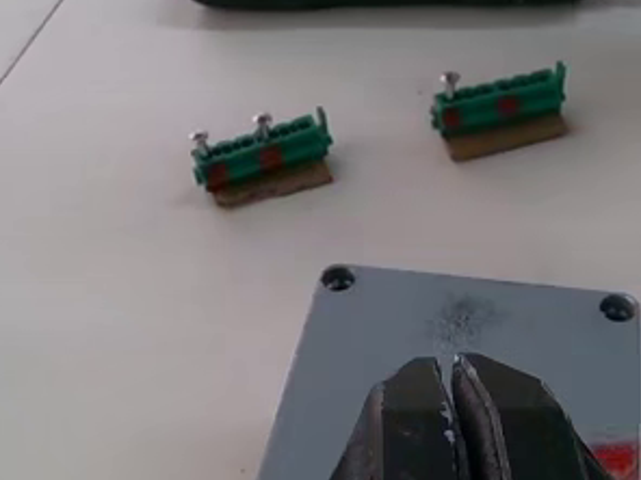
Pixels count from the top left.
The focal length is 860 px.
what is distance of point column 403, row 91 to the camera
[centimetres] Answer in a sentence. Point column 403, row 91 has a depth from the camera of 33.2 centimetres.
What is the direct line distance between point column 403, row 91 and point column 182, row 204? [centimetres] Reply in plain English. Straight-line distance, point column 403, row 91 to point column 182, row 204: 9.6 centimetres.
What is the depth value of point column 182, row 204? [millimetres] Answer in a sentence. The distance from the camera to point column 182, row 204 is 302 millimetres.
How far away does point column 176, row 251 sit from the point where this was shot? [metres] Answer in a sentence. The range from the camera to point column 176, row 251 is 0.286 metres.
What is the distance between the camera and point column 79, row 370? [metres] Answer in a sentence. From where the picture was taken, point column 79, row 370 is about 0.258 metres away.
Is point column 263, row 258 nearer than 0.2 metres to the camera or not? No.
